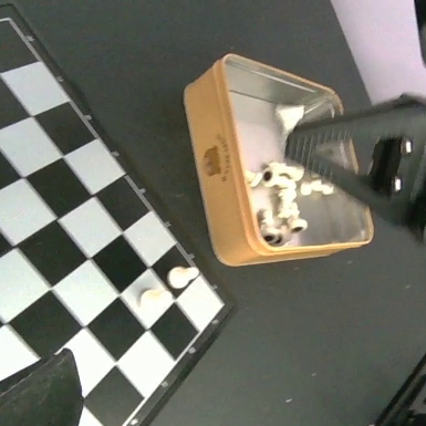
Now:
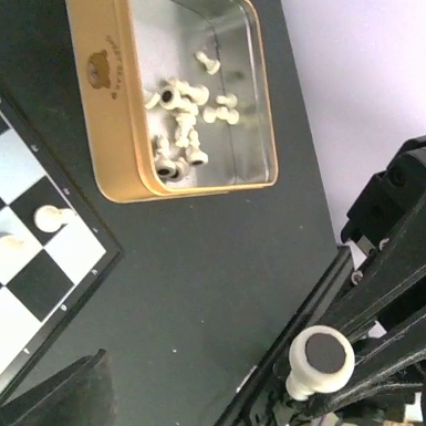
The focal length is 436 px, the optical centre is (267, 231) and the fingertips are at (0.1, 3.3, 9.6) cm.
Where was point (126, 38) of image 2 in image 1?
[231, 134]
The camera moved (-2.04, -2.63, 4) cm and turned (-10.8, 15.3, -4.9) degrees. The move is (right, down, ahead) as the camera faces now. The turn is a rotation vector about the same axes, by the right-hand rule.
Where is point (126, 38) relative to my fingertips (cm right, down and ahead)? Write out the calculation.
Same point in image 1: (231, 134)
Lens distortion: small, but there's too little parallax to triangulate reliably
Depth by eye ≈ 28.1 cm
Right of the camera ≈ -9.2 cm
Down from the camera ≈ -12.6 cm
From the fingertips = (right, down, depth) − fingertips = (-9.2, -12.6, 28.1) − (0.1, 3.3, 9.6) = (-9.3, -15.9, 18.5) cm
Between the fingers? no
